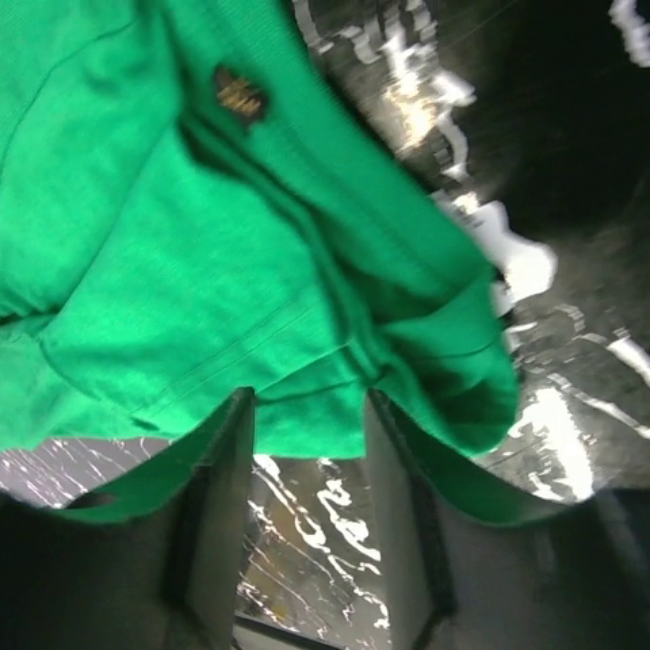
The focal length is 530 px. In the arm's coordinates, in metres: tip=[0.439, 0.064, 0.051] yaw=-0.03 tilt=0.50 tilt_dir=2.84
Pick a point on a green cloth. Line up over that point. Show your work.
Green cloth: at (106, 256)
Where the gripper would land: (344, 346)
Offset right in the image ≈ -0.100 m
Offset up in the image ≈ 0.001 m
Image right, in the arm's axes = (cos(yaw), sin(yaw)) = (cos(-0.03), sin(-0.03)) = (1.000, -0.030)
Image up, in the arm's axes = (-sin(yaw), cos(yaw)) = (0.030, 1.000)
Move = offset right × image right + offset up × image up = -0.100 × (1.000, -0.030) + 0.001 × (0.030, 1.000) = (-0.100, 0.004) m
Goal = tip + move = (0.439, 0.064) + (-0.100, 0.004) = (0.339, 0.068) m
Length of the move = √((-0.100)² + 0.004²) = 0.100 m
Lined up to begin with (within 0.02 m)? 0.100 ≥ 0.02, so no
